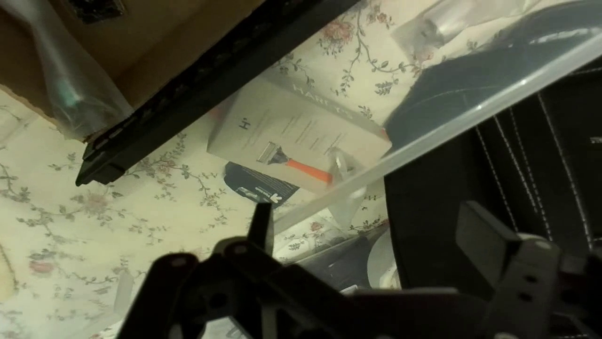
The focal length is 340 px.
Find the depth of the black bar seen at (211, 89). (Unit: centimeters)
From the lens, the black bar seen at (211, 89) is about 26.9 centimeters away.

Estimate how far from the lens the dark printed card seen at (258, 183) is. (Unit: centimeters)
The z-distance from the camera to the dark printed card seen at (258, 183) is 47.4 centimeters.

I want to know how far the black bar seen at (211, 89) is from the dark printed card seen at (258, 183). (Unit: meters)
As the crow flies, the black bar seen at (211, 89) to the dark printed card seen at (258, 183) is 0.220 meters.

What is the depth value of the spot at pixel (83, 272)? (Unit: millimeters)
Seen from the camera, the spot at pixel (83, 272) lies at a depth of 551 millimeters.

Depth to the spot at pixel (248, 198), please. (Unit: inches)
Relative to the camera, the spot at pixel (248, 198) sits at a depth of 19.6 inches.

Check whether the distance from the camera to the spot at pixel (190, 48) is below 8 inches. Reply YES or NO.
NO

